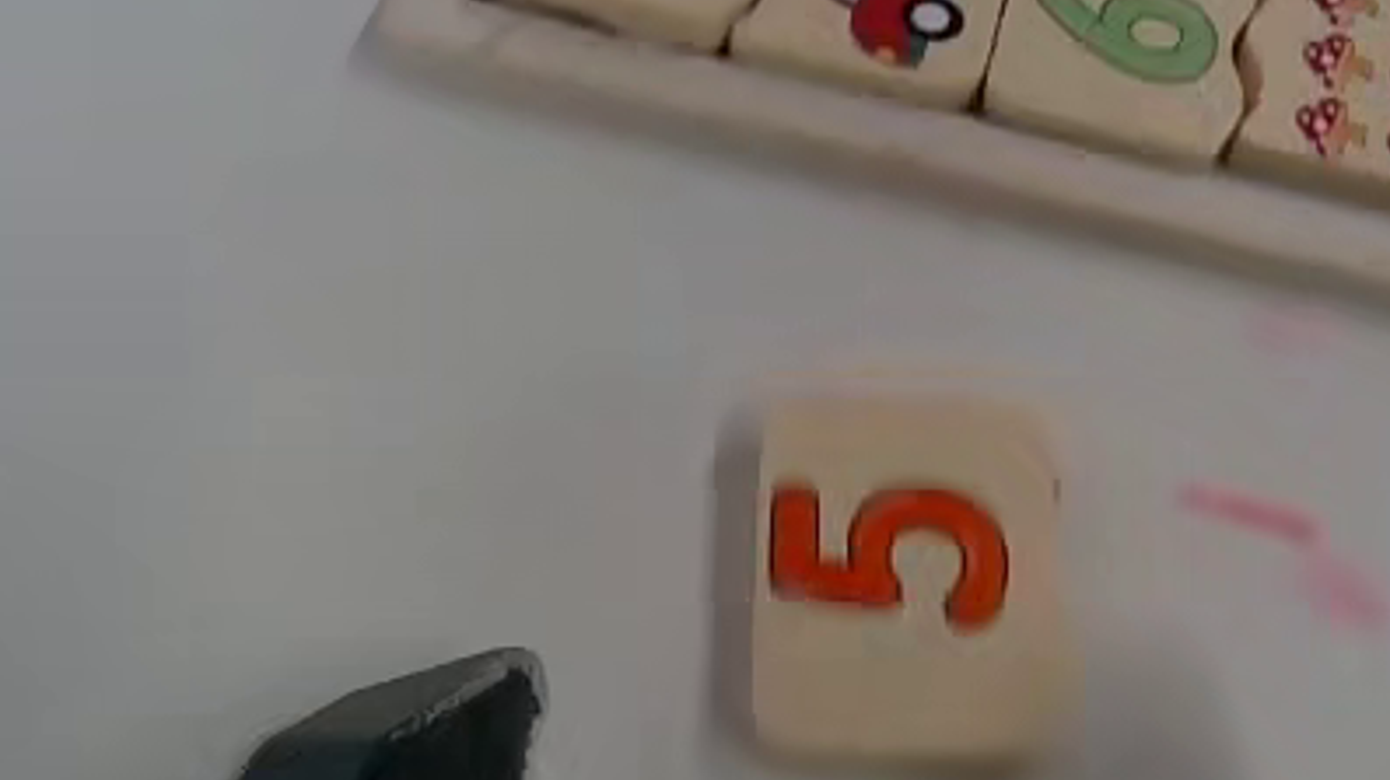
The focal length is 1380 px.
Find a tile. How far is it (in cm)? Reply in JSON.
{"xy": [1115, 54], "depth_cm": 15.4}
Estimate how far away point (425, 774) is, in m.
0.081
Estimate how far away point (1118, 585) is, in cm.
12.7
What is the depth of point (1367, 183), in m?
0.151
